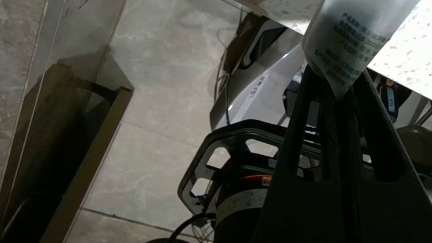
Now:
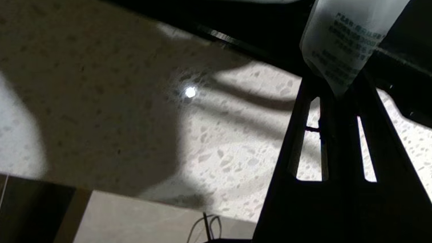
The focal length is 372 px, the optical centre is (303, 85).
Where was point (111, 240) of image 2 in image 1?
[133, 181]
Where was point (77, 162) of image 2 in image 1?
out of view
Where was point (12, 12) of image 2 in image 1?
out of view
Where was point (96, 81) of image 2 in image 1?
out of view
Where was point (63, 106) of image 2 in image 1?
out of view
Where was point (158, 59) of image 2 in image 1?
out of view
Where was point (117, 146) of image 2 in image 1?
out of view
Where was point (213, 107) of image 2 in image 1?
out of view
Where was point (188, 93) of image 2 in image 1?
out of view
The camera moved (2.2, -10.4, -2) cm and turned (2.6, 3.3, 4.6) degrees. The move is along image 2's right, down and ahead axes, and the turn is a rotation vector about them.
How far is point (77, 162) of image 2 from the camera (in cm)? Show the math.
Same point in image 1: out of view, so can't triangulate
Estimated depth ≈ 18.5 cm
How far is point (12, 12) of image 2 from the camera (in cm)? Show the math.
Same point in image 1: out of view, so can't triangulate
Estimated depth ≈ 14.3 cm
